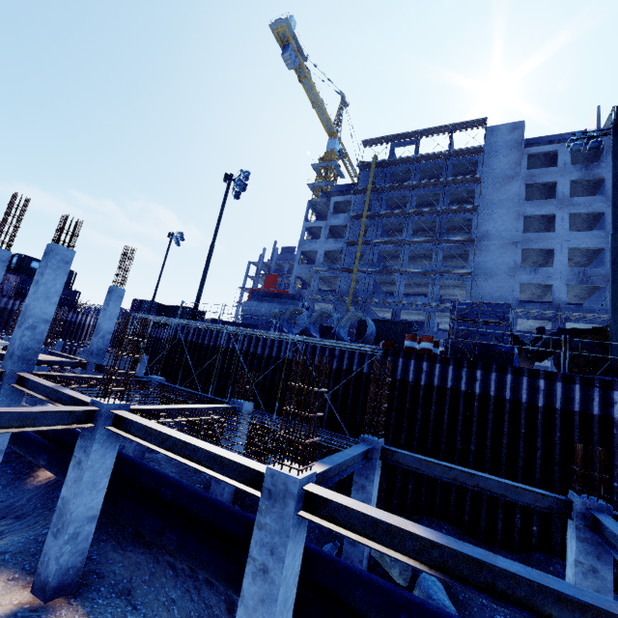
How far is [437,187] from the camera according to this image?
39.8 m

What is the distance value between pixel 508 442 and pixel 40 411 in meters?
13.8

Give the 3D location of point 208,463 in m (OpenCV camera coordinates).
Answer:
(-1.85, 2.83, 5.67)

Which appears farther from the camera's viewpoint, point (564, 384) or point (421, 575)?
point (564, 384)

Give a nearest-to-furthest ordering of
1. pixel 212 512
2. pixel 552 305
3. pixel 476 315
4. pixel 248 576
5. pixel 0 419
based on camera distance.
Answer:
pixel 248 576 → pixel 0 419 → pixel 212 512 → pixel 476 315 → pixel 552 305

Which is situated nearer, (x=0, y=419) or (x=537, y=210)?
(x=0, y=419)

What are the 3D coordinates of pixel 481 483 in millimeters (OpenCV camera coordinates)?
(4380, 4429, 7852)

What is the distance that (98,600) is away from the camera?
6598 mm

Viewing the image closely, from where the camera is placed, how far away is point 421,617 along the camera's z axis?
546 centimetres

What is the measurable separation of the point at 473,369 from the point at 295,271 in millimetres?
36069

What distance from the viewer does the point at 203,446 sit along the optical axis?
5719 mm

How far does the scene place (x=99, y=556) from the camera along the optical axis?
310 inches

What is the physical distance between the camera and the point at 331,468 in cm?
646

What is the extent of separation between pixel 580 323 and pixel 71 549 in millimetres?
39553

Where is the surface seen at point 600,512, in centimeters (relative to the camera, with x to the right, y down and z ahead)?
(614, 428, 651)

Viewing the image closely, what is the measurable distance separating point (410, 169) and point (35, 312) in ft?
146

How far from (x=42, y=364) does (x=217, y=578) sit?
13190 millimetres

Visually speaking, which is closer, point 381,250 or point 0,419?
point 0,419

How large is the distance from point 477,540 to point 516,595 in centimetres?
959

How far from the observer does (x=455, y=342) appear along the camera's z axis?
13500mm

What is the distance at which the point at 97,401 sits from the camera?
279 inches

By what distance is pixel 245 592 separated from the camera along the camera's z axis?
4.50m

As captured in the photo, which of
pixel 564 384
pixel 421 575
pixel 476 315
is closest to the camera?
pixel 421 575
